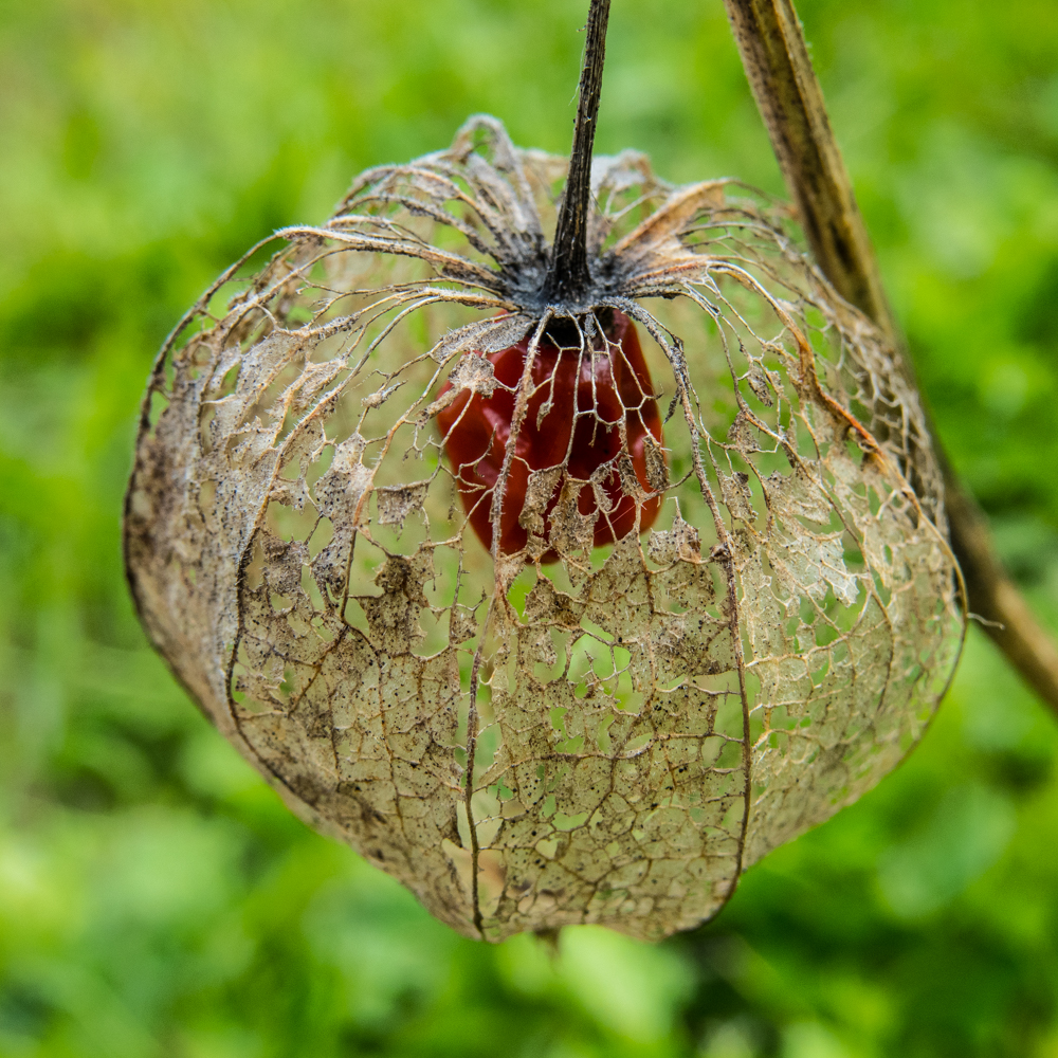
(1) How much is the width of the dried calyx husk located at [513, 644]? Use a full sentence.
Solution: The dried calyx husk located at [513, 644] has a width of 4.7 cm.
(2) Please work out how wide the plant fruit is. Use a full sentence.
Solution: To fit around the plant fruit, the fingers should spread 1.2 cm.
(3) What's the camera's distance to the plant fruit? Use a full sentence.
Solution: In camera coordinates, the plant fruit has a depth of 9.5 cm.
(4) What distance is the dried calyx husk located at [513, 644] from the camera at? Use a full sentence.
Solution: The dried calyx husk located at [513, 644] appears at a camera distance of 9.3 cm.
